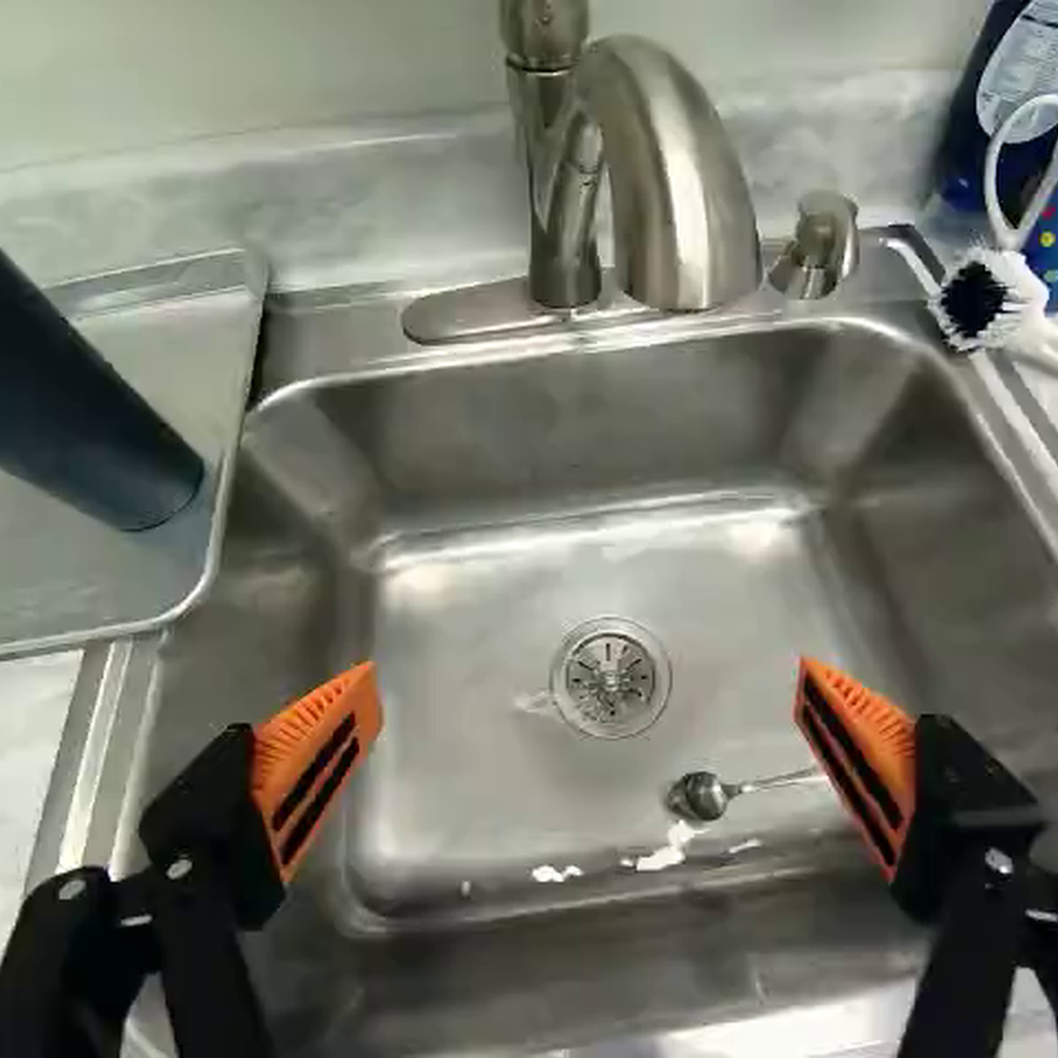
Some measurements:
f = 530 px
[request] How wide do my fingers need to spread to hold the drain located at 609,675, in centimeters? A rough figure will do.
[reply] 11cm
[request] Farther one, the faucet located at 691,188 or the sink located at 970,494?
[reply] The sink
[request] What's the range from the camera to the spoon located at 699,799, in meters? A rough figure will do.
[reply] 0.44m
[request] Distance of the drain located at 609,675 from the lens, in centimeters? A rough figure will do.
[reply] 50cm
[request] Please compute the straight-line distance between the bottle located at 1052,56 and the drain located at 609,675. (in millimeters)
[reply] 554mm
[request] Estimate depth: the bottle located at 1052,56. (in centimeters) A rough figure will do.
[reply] 33cm
